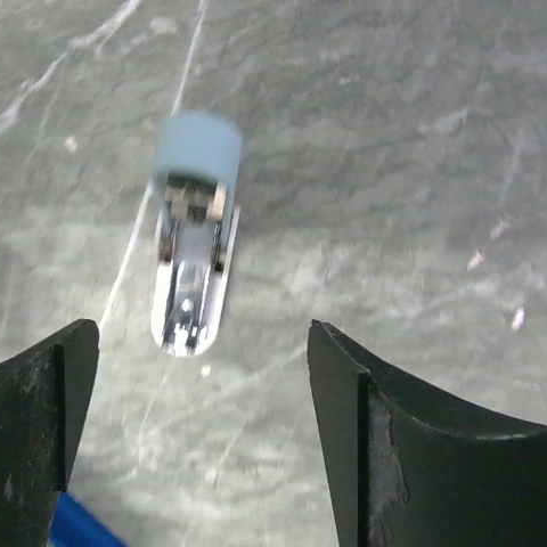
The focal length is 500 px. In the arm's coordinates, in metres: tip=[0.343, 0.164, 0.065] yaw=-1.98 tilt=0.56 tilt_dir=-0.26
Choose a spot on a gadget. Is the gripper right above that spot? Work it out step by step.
Gadget: at (190, 262)
Spot straight below the gripper: (216, 287)
Gap right in the image: about -0.009 m
Gap up in the image: about 0.011 m
Image right, in the arm's axes = (cos(yaw), sin(yaw)) = (cos(-1.98), sin(-1.98)) = (-0.398, -0.917)
Image up, in the arm's axes = (-sin(yaw), cos(yaw)) = (0.917, -0.398)
Move = gap right * image right + gap up * image up = -0.009 * (-0.398, -0.917) + 0.011 * (0.917, -0.398) = (0.014, 0.004) m
New position = tip + move = (0.343, 0.164) + (0.014, 0.004) = (0.357, 0.168) m
Length of the move = sqrt(0.014^2 + 0.004^2) = 0.015 m
Lined up (within 0.02 m)? 0.015 < 0.02, so yes
